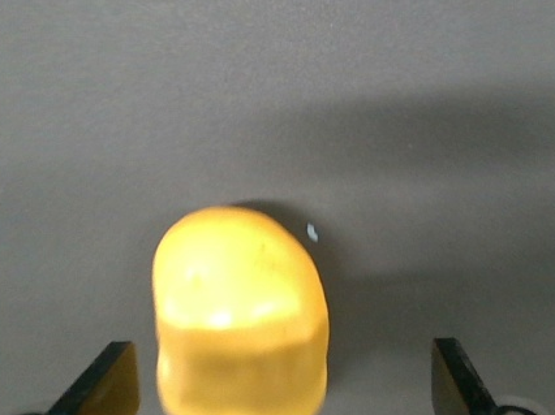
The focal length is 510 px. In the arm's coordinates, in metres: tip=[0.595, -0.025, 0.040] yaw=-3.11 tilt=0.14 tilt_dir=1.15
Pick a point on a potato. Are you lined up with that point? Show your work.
Potato: pixel (239, 334)
Going straight down, the gripper lands at: (287, 366)
Gap right in the picture ≈ -0.016 m
Gap up in the picture ≈ 0.013 m
Picture right, in the arm's axes = (cos(yaw), sin(yaw)) = (cos(-3.11), sin(-3.11)) = (-1.000, -0.032)
Picture up, in the arm's axes = (-sin(yaw), cos(yaw)) = (0.032, -1.000)
Move = gap right × picture right + gap up × picture up = -0.016 × (-1.000, -0.032) + 0.013 × (0.032, -1.000) = (0.016, -0.012) m
New position = tip + move = (0.595, -0.025) + (0.016, -0.012) = (0.611, -0.037) m
Distance to move = √(0.016² + (-0.012)²) = 0.02000 m
Lined up (within 0.02 m)? 0.02000 ≥ 0.02, so no
